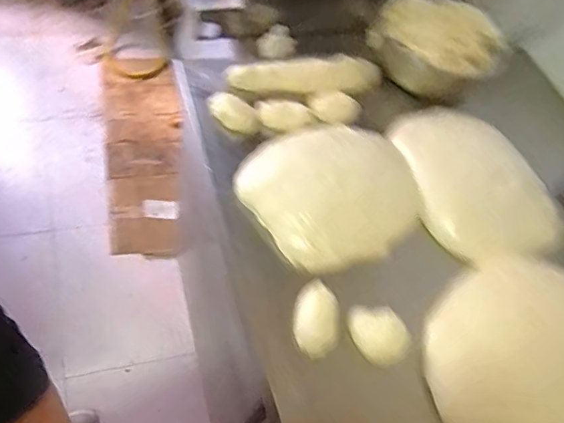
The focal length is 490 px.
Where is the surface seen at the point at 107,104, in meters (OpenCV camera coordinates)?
(-0.690, -0.413, 1.950)

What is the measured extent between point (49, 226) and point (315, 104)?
110.3 centimetres

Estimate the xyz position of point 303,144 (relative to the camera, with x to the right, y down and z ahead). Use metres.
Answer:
(0.032, -0.105, 0.822)

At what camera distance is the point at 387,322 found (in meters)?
0.672

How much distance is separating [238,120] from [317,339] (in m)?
0.419

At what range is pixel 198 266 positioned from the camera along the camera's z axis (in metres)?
1.542

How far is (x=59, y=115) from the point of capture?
187.1 cm

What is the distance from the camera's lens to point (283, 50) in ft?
3.863

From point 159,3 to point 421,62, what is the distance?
4.924 feet

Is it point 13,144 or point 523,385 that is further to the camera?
point 13,144

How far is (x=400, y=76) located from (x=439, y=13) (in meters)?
0.132

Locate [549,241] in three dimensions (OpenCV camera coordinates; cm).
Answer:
(42.5, 5.2, 80.5)

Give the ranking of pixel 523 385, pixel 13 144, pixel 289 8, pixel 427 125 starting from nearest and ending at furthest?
1. pixel 523 385
2. pixel 427 125
3. pixel 289 8
4. pixel 13 144

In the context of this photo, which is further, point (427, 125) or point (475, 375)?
point (427, 125)

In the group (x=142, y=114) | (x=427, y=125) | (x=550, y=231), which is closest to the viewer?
(x=550, y=231)

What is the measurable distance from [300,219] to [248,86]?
0.338m

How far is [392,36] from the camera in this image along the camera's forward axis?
3.517ft

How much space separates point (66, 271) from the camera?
5.003 feet

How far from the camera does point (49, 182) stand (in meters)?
1.715

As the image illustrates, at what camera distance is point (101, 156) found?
5.936 ft

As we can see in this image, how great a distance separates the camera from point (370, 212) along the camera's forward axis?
770 millimetres

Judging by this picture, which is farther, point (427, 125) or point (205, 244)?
point (205, 244)

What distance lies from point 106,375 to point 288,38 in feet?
3.305
